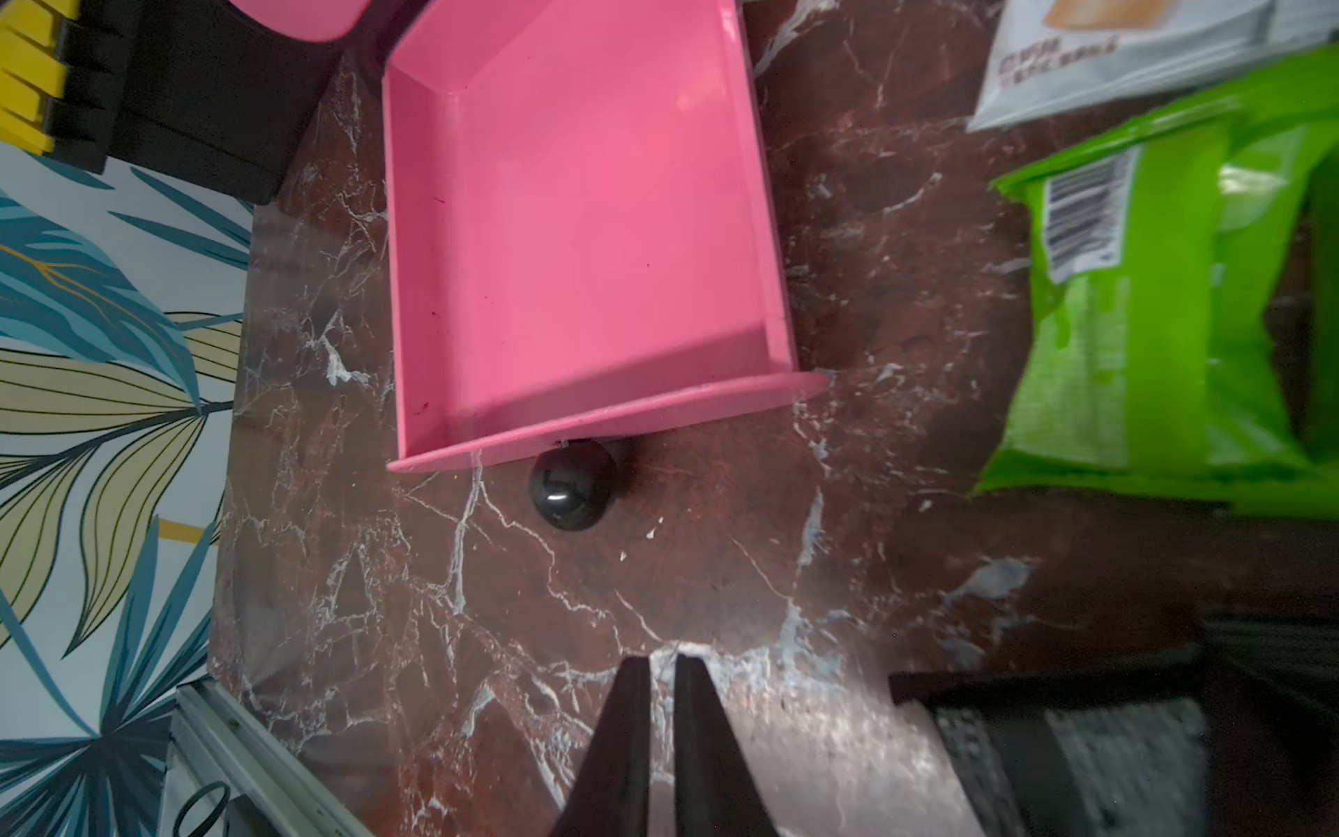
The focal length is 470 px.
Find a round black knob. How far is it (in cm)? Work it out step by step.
Pixel: (574, 475)
Edge pixels: (529, 485), (614, 485)
Apparent span = 614 - 529 = 85 px
Actual span ≈ 2.9 cm
Depth = focal length × actual span / apparent span = 470 × 2.9 / 85 = 16.0 cm
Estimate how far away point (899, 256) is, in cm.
13.2
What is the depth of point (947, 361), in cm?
12.3
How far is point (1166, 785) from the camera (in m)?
0.077
